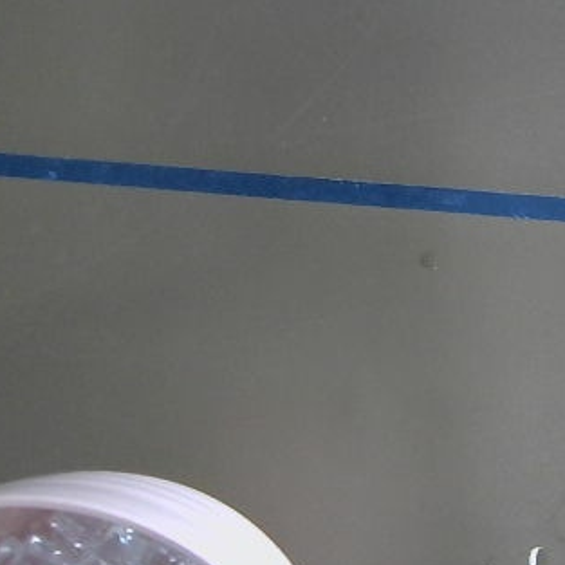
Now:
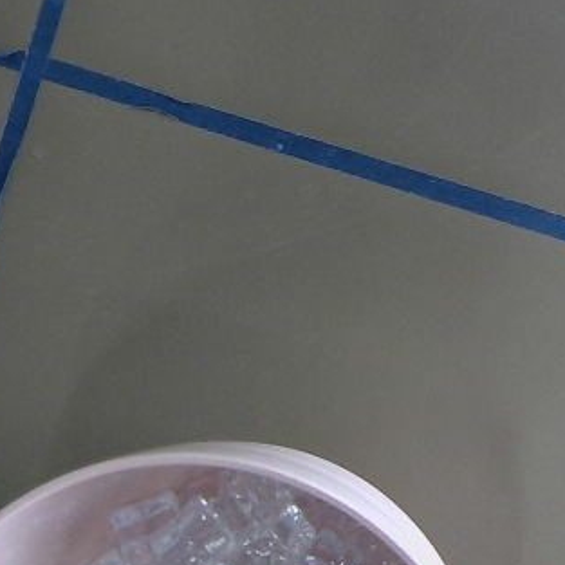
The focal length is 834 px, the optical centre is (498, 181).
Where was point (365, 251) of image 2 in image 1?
[162, 259]
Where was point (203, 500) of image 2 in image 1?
[37, 540]
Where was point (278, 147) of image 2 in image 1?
[51, 175]
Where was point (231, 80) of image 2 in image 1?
out of view
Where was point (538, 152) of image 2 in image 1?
[310, 122]
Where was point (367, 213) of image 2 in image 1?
[155, 221]
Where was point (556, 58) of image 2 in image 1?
[306, 24]
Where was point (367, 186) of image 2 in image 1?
[148, 194]
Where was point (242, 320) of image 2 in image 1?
[58, 354]
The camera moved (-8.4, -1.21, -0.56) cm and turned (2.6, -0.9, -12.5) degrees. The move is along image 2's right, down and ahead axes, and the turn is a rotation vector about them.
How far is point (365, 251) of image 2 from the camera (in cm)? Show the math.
Same point in image 1: (162, 259)
Lens distortion: small
Without the rotation = (162, 259) rotated by (-2.6, 0.9, 12.5) degrees = (163, 223)
Disparity in x = 163 - 365 = -202 px
Pixels from centre = 163 - 498 = -335 px
Depth = (focal length * move right - pixels from centre * move ahead) / disparity = (834 * (-8.4) - (-335) * (-0.56)) / (-202) = (-7005.6 - 187.6) / (-202) = -7193.2 / (-202) = 35.6 cm
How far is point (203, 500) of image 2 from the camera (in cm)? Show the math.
Same point in image 1: (37, 540)
Lens distortion: small
Without the rotation = (37, 540) rotated by (-2.6, 0.9, 12.5) degrees = (-25, 473)
Disparity in x = -25 - 203 = -228 px
Pixels from centre = -25 - 498 = -523 px
Depth = (focal length * move right - pixels from centre * move ahead) / disparity = (834 * (-8.4) - (-523) * (-0.56)) / (-228) = (-7005.6 - 292.88) / (-228) = -7298.48 / (-228) = 32.0 cm
